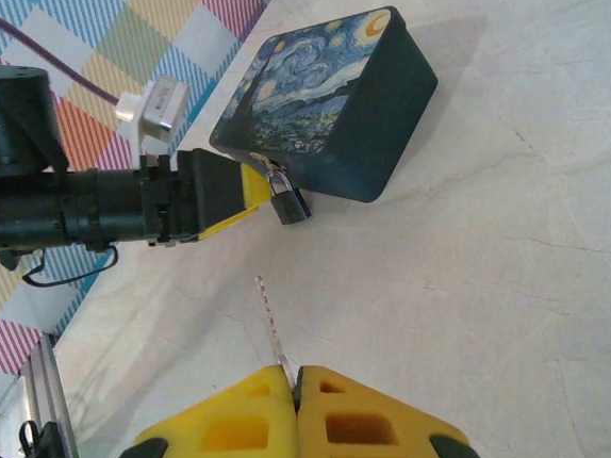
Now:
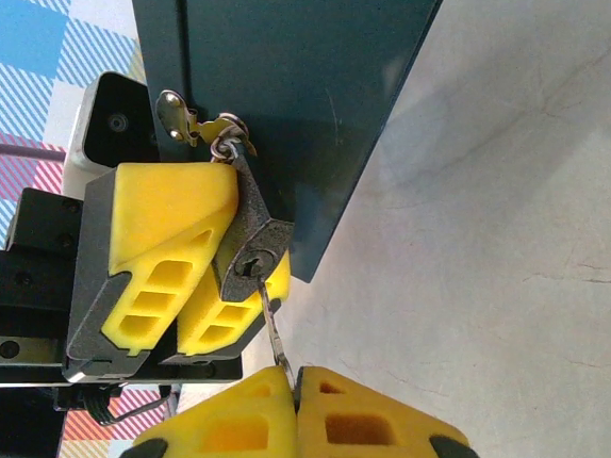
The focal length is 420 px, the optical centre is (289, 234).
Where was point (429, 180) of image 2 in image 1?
[353, 212]
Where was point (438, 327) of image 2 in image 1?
[335, 301]
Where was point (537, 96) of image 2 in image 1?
[426, 186]
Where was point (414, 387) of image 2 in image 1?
[310, 335]
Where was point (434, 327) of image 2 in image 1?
[333, 301]
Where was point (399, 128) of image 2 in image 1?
hidden
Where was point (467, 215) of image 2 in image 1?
[371, 239]
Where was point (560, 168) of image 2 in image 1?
[426, 228]
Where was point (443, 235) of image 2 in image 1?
[353, 248]
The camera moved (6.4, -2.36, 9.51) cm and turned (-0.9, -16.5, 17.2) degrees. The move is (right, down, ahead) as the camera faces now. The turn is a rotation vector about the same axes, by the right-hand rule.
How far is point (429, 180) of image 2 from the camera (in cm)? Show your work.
Same point in image 1: (353, 212)
Lens distortion: small
With the camera's turn undone = (353, 212) rotated by (0.9, 16.5, -17.2) degrees = (473, 164)
Shift in x = 473 - 429 = 44 px
Pixels from centre = 473 - 289 = 184 px
Depth = (focal length × move right - pixels from centre × move ahead) / shift = (420 × 6.4 - 184 × 9.51) / 44 = (2688 - 1749.84) / 44 = 938.16 / 44 = 21.3 cm
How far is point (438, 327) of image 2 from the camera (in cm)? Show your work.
Same point in image 1: (335, 301)
Lens distortion: small
With the camera's turn undone = (335, 301) rotated by (0.9, 16.5, -17.2) degrees = (482, 263)
Shift in y = 263 - 327 = -64 px
Pixels from centre = 263 - 234 = 29 px
Depth = (focal length × move down - pixels from centre × move ahead) / shift = (420 × (-2.36) - 29 × 9.51) / (-64) = (-991.2 - 275.79) / (-64) = -1266.99 / (-64) = 19.8 cm
